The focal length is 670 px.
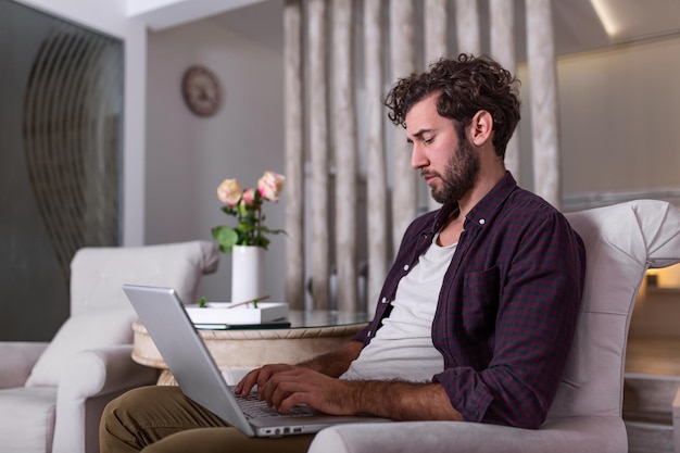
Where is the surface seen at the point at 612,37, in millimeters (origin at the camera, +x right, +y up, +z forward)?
(2191, 1522, 5355)

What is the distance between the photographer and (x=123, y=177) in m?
3.52

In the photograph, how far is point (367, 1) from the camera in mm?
3033

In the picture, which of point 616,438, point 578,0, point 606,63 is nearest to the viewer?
point 616,438

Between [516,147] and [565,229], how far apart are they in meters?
1.54

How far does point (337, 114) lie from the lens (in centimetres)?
311

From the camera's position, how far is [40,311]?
3.14 meters

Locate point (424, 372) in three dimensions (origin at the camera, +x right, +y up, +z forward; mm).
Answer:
(173, -299, 1367)

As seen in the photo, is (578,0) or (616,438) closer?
(616,438)

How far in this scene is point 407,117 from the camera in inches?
58.8

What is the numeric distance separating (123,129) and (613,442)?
3010 millimetres

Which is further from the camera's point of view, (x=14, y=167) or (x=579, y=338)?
(x=14, y=167)

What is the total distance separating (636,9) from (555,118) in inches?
106

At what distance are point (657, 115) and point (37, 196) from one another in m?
4.93

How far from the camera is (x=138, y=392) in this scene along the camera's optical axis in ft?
4.58

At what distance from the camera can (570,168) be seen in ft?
19.8

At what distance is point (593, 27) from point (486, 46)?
0.76m

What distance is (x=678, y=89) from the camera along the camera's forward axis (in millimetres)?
5586

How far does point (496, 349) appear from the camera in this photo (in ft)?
3.76

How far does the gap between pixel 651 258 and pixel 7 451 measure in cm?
186

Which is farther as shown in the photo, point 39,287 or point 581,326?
point 39,287

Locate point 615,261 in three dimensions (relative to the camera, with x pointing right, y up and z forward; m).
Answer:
(0.54, -0.07, 1.31)

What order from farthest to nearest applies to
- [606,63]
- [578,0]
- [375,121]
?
[606,63] → [578,0] → [375,121]
